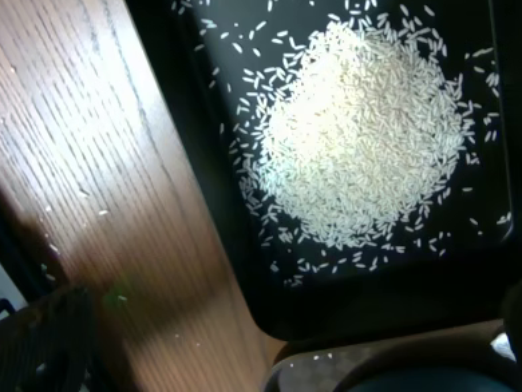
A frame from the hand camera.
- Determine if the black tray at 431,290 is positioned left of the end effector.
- No
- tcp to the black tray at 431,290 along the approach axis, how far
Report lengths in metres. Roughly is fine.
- About 0.15 m
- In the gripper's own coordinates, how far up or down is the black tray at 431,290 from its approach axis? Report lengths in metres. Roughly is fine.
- Down: 0.14 m
